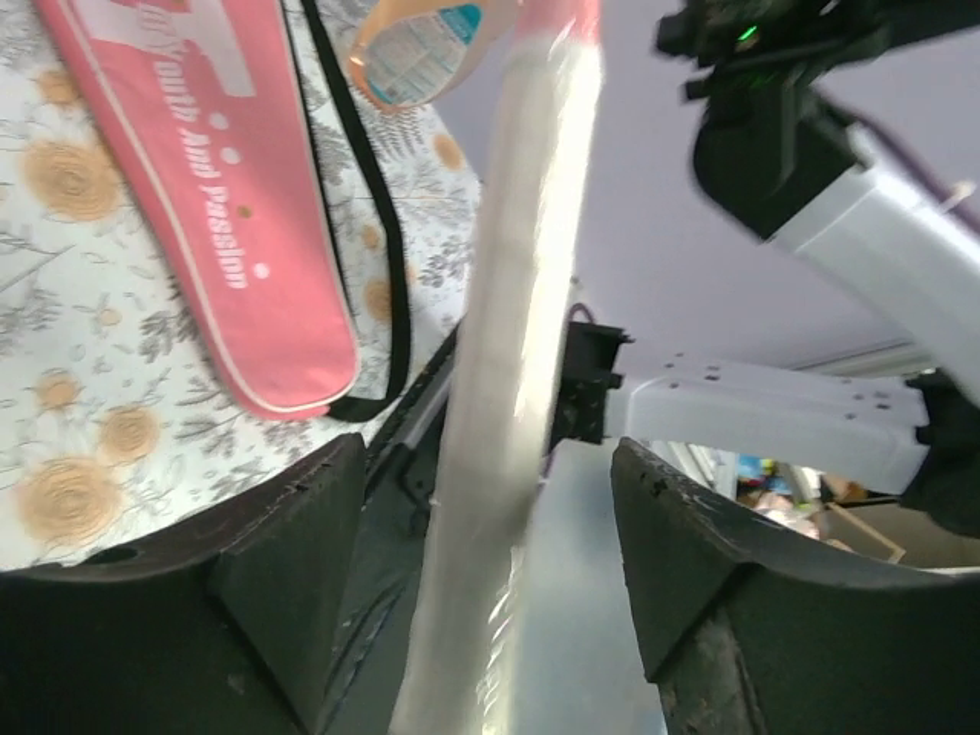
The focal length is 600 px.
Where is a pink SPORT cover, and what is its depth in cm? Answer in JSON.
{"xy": [189, 84], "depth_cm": 37.9}
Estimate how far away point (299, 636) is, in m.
0.101
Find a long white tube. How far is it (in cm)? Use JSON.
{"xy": [509, 356], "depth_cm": 12.9}
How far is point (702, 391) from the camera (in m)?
0.398
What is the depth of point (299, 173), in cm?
42.9
